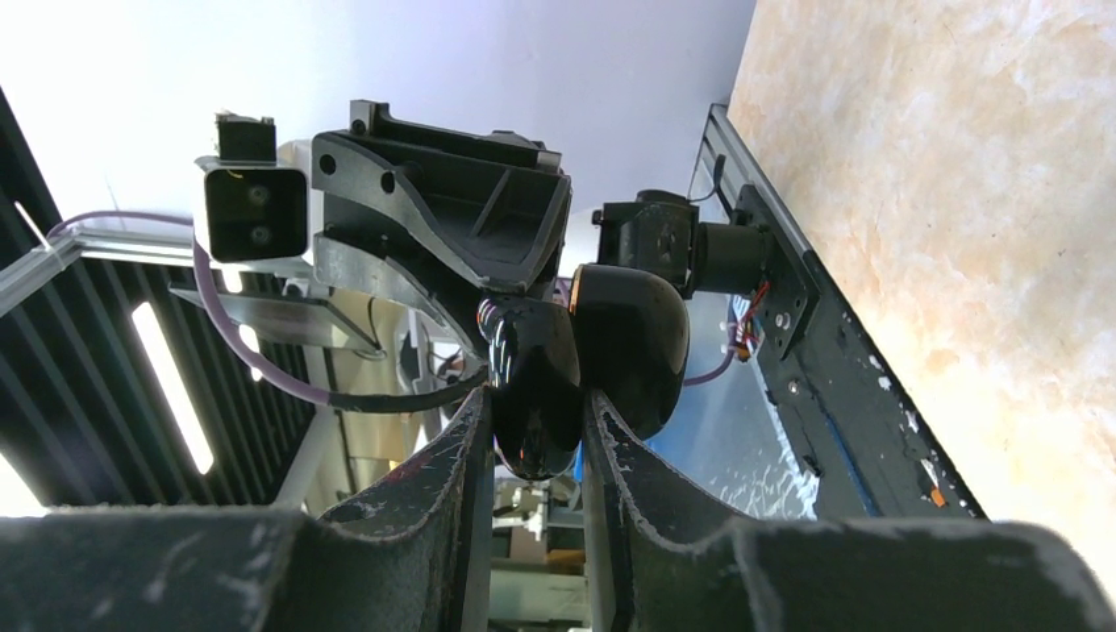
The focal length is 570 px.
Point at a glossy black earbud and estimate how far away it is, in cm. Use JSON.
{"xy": [524, 323], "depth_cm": 12.7}
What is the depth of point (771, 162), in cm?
53.5
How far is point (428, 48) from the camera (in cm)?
69.1
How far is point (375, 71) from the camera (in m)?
0.710
